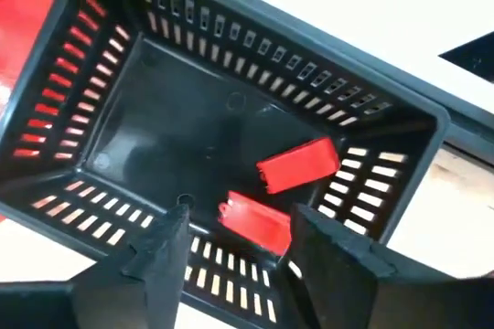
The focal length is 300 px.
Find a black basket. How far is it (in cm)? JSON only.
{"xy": [172, 90], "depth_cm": 16.2}
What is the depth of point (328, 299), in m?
0.077
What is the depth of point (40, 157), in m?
0.135
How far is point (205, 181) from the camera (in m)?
0.165
